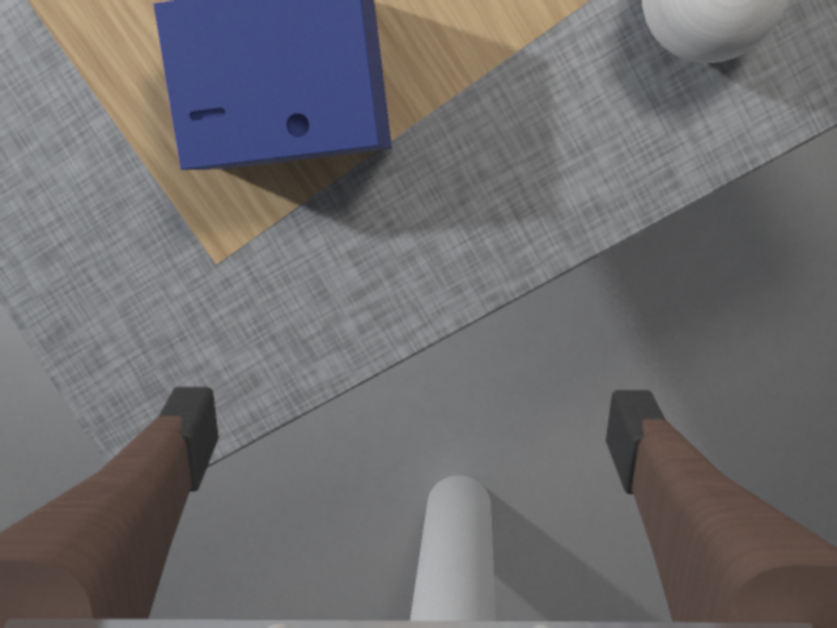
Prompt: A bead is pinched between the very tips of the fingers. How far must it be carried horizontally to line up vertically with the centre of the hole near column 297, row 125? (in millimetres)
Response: 102

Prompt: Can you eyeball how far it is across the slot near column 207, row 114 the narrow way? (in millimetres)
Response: 5

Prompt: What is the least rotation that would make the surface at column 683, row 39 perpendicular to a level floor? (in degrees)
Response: 24

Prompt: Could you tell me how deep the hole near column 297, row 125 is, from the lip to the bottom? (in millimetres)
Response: 7

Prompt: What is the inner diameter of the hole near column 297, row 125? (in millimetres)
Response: 11

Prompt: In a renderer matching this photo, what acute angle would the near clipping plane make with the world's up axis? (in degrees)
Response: 79

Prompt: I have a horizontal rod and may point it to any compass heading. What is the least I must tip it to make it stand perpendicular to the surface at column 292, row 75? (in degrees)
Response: 90

